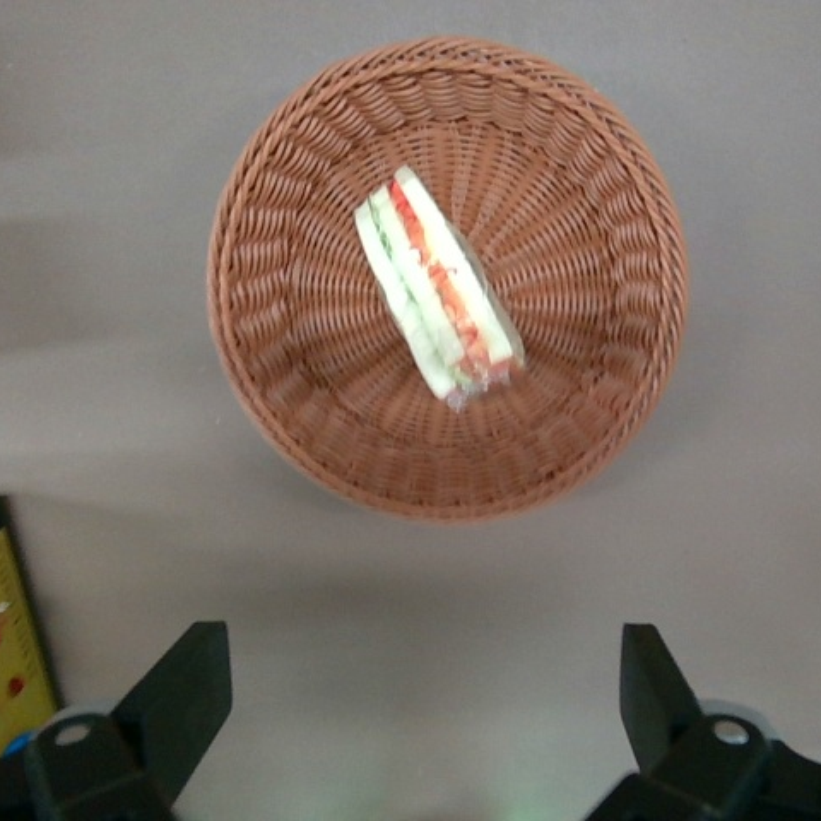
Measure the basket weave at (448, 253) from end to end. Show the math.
True size ~ 28.8 cm
Opposite edges: (448, 40), (448, 519)
Apparent size = 519 - 40 = 479 px
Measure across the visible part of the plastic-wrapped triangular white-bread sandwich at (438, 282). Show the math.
True size ~ 5.7 cm
Opposite edges: (390, 310), (478, 261)
Apparent size = sqrt((478 - 390)**2 + (310 - 261)**2) = 101 px
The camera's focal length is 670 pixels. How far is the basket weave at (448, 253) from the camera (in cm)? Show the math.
Depth = focal length * true size / apparent size = 670 * 28.8 / 479 = 40.3 cm
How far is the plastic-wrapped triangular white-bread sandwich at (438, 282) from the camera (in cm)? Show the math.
Depth = focal length * true size / apparent size = 670 * 5.7 / 101 = 37.8 cm
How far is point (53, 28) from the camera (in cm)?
40.5
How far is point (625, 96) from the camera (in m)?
0.420
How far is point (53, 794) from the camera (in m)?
0.089
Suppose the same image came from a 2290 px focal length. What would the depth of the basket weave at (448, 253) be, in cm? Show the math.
Depth = focal length * true size / apparent size = 2290 * 28.8 / 479 = 137.7 cm
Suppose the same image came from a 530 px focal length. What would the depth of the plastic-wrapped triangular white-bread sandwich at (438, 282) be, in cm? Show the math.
Depth = focal length * true size / apparent size = 530 * 5.7 / 101 = 29.9 cm
